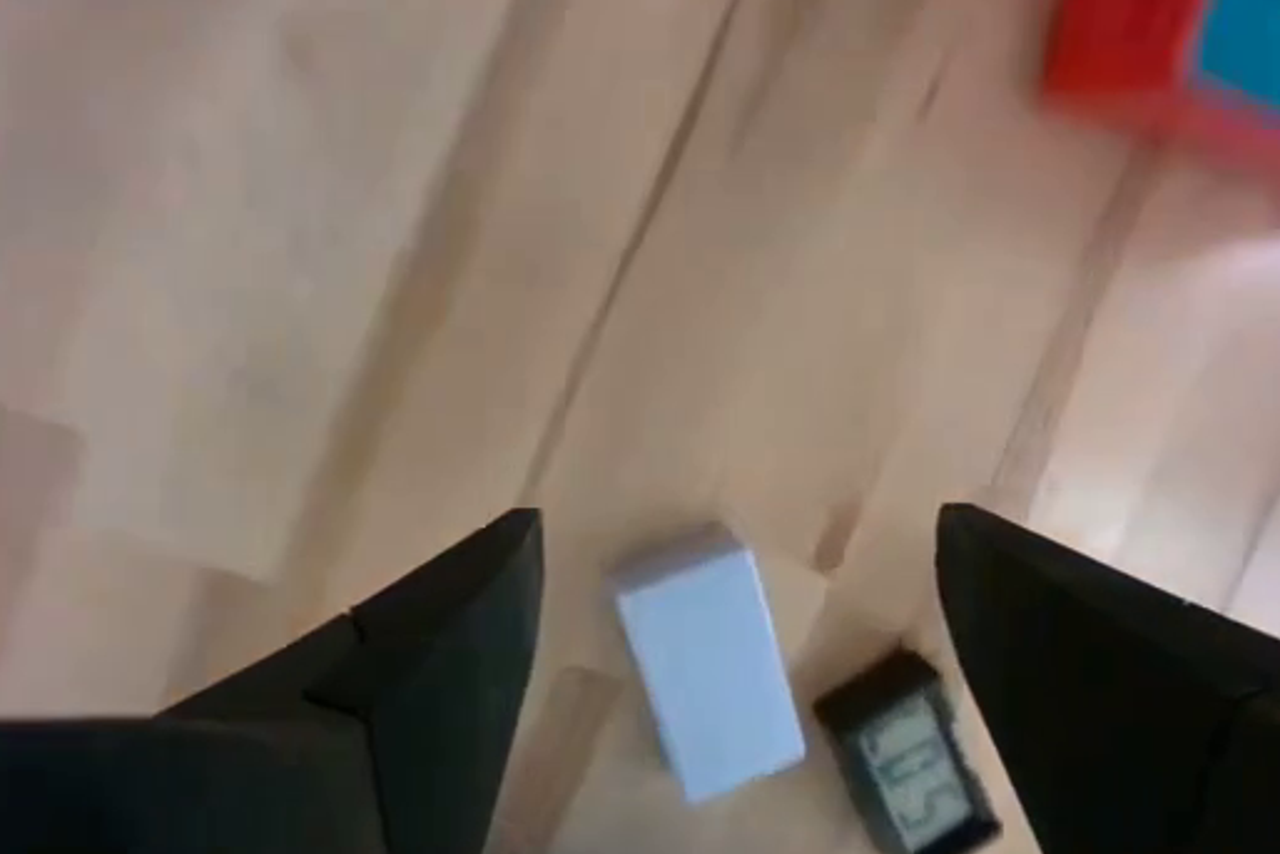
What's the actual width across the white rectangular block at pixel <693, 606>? 34 mm
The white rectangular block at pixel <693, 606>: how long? 64 mm
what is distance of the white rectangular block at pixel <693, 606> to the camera 193 mm
